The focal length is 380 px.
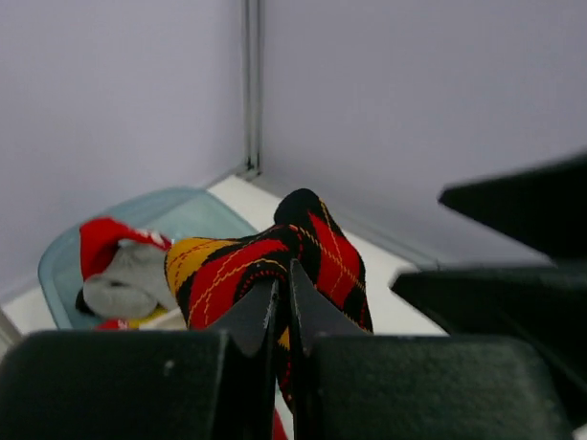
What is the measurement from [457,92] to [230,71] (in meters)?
0.400

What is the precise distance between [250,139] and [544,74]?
0.535 metres

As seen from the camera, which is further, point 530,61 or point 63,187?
point 63,187

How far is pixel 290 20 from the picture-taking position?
2.127 feet

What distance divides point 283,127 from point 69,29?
1.344ft

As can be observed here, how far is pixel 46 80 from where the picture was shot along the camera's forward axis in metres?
0.453

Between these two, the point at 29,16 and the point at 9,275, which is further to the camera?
the point at 9,275

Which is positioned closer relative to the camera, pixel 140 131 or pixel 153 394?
pixel 153 394

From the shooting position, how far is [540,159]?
20.43 inches

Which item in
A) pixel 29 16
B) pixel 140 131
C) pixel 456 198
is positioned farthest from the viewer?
pixel 140 131

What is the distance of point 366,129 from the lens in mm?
660

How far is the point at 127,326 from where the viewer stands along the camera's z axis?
1.378ft

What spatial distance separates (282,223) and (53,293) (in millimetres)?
381

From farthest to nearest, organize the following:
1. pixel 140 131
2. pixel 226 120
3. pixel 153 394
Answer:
pixel 226 120, pixel 140 131, pixel 153 394

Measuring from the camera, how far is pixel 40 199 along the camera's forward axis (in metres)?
0.505

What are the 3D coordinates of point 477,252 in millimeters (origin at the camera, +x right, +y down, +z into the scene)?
(314, 55, 640)

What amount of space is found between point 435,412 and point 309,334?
4.7 cm

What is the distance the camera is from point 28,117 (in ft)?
1.485

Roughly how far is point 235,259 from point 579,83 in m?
0.521

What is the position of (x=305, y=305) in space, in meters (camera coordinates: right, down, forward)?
(0.003, 0.022, 0.095)

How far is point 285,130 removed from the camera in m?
0.770

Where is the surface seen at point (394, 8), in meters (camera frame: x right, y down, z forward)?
(0.145, -0.306, 0.541)

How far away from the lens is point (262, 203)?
71.0cm
